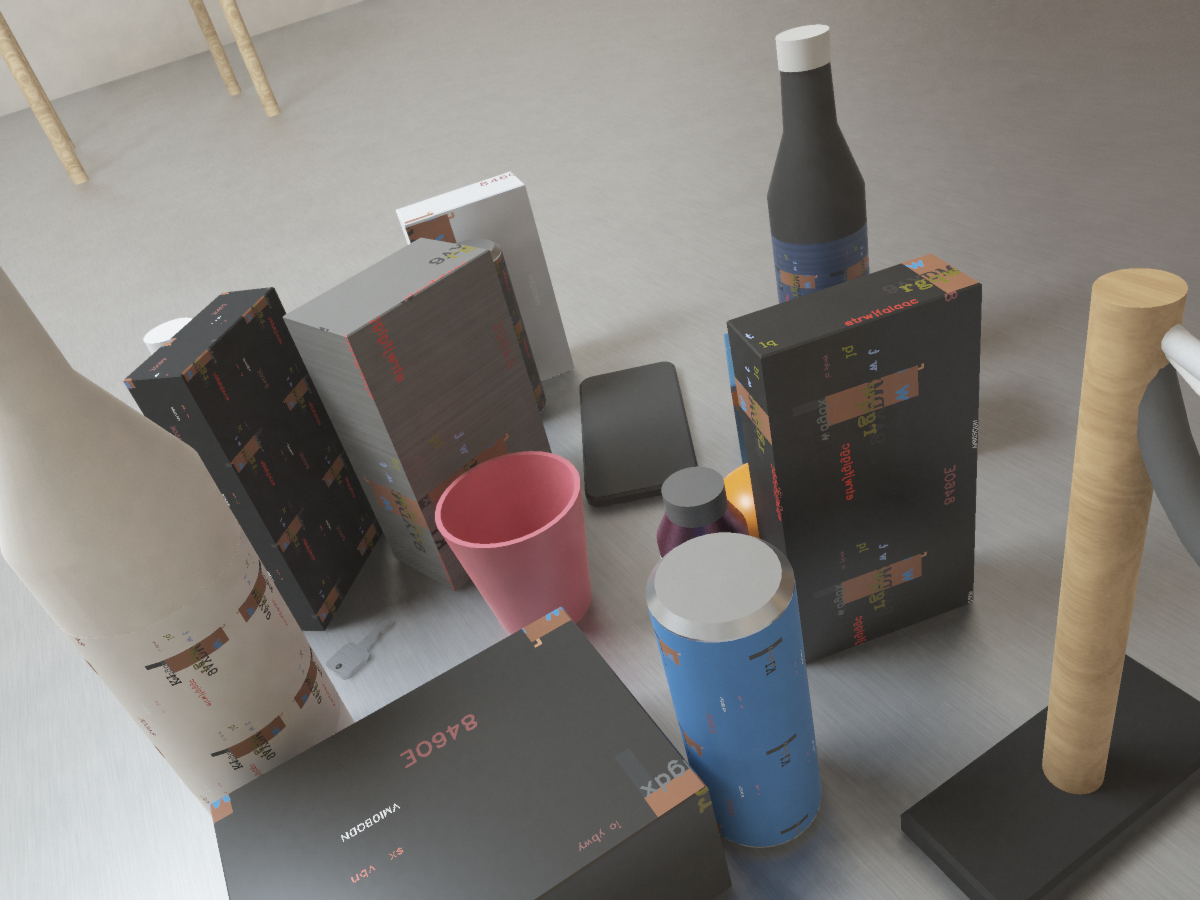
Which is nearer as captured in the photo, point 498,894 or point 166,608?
point 498,894

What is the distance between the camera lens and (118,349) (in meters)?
0.98

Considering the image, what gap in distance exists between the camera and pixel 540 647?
0.40m

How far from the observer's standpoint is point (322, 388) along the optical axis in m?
0.50

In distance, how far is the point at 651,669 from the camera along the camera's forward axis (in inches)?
18.38

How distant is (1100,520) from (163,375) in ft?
1.33

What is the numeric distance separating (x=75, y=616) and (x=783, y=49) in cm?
45.1

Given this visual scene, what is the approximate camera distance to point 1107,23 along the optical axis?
115.1cm

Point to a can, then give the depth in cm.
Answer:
[739,682], 31.4 cm

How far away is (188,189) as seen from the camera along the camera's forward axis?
58.31 inches

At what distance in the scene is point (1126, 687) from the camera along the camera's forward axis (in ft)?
1.26

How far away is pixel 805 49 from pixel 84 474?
16.58 inches

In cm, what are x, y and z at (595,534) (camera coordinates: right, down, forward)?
(-0.3, 5.2, 56.3)

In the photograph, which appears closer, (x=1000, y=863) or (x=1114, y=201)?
(x=1000, y=863)

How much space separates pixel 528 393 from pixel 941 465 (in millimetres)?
247

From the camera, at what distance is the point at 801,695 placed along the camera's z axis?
1.105 ft

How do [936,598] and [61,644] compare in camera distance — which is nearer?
[936,598]

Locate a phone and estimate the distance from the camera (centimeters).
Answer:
(633, 433), 62.8 centimeters

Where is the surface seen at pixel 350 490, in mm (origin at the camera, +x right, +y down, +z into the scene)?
(-158, 26, 576)
